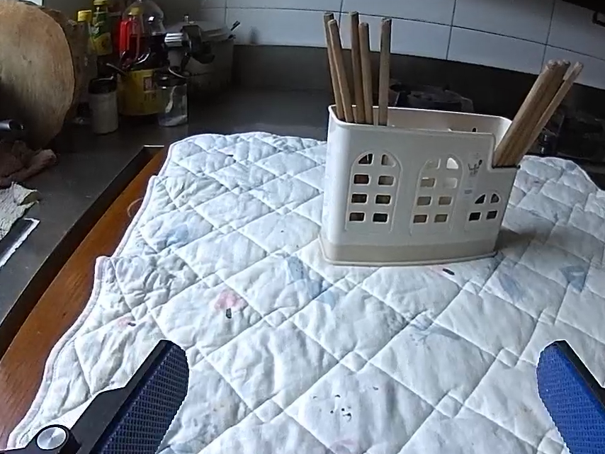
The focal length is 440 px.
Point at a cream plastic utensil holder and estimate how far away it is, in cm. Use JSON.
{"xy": [415, 188], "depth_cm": 39.8}
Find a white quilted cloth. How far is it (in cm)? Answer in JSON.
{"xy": [364, 446], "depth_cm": 25.1}
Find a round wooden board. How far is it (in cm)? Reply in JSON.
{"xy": [22, 37], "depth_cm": 53.3}
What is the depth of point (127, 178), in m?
0.631
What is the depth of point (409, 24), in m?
1.170
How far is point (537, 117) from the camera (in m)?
0.355
